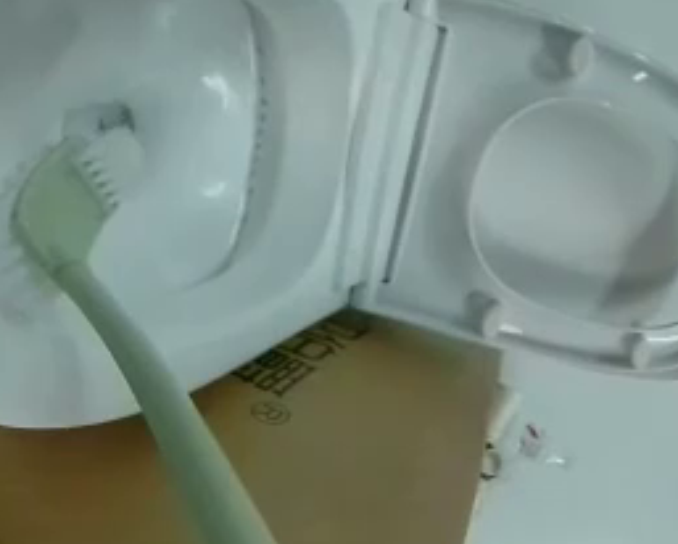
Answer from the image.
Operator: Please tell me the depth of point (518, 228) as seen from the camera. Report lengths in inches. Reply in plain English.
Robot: Looking through the camera, point (518, 228) is about 20.7 in away.
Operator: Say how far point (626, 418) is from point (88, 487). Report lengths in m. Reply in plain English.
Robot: The distance of point (626, 418) from point (88, 487) is about 0.888 m.
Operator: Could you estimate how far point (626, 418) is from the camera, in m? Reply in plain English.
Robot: The camera sees point (626, 418) at a depth of 0.664 m.
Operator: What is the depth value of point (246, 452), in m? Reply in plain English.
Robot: The estimated depth of point (246, 452) from the camera is 0.289 m.
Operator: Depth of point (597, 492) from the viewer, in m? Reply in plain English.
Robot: The distance from the camera to point (597, 492) is 0.689 m.
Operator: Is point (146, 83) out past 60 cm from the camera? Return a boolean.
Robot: false
